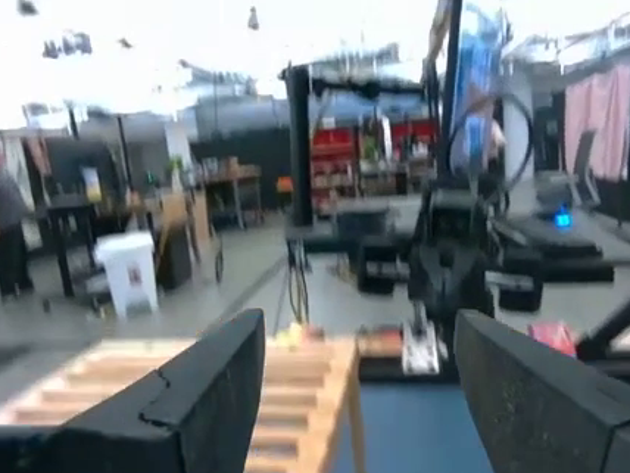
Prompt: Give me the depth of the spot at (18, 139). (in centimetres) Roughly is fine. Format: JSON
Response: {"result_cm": 489}

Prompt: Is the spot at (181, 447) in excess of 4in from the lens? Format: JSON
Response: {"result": false}

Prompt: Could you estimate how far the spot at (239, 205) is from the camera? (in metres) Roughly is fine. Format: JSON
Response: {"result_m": 5.61}

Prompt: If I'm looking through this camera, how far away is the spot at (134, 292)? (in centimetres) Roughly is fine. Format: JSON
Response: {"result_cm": 385}

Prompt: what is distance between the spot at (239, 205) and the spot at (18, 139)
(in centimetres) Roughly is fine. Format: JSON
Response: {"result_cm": 236}

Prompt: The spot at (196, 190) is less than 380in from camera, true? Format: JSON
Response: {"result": true}

